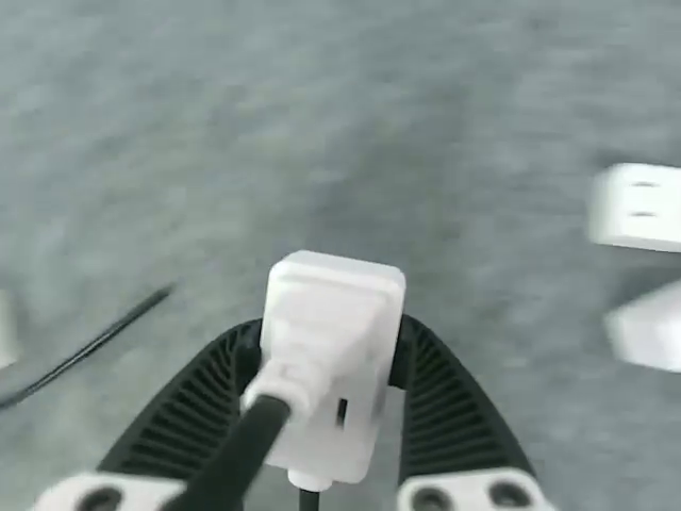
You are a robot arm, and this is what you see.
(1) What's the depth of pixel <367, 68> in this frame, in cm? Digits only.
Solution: 21.0
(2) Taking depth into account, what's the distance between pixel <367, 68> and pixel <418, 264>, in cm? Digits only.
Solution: 8.8
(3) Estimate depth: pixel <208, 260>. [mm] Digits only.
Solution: 202
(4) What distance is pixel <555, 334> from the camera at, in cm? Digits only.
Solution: 18.9
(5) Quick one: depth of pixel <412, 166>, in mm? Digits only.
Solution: 203
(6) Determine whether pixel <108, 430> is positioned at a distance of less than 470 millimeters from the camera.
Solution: Yep
